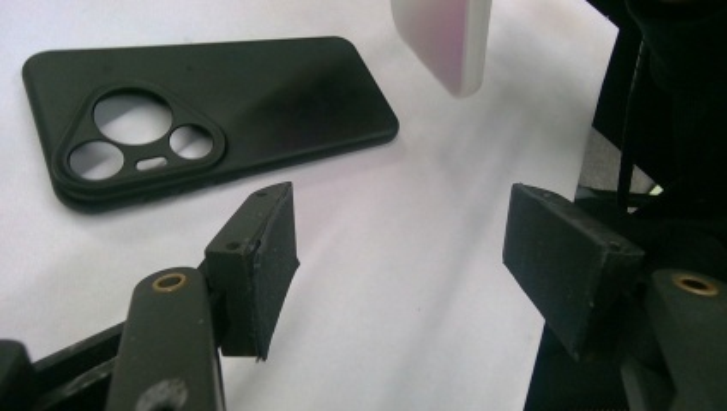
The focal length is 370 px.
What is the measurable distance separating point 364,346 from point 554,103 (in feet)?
0.86

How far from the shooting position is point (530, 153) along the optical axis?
270mm

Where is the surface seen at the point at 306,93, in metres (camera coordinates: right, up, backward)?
(-0.031, 0.060, -0.199)

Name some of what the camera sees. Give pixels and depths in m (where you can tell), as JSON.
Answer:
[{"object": "iridescent case", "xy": [446, 41]}, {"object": "black case", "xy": [206, 112], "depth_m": 0.172}]

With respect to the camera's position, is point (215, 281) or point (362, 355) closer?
point (215, 281)

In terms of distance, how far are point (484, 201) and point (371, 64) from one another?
11.5 cm

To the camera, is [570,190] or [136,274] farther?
[570,190]

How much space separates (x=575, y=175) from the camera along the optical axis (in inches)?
10.99

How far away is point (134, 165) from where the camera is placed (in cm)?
14.7

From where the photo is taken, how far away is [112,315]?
134 millimetres

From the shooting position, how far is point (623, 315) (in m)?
0.07

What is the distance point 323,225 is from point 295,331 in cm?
5.1

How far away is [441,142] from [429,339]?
122 mm

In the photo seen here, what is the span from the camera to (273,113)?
0.609 ft

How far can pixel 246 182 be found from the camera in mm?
175

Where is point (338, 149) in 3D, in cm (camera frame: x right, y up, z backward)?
(-1.3, 3.0, -19.6)

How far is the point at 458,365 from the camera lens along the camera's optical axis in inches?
6.98

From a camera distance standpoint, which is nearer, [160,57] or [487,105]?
[160,57]
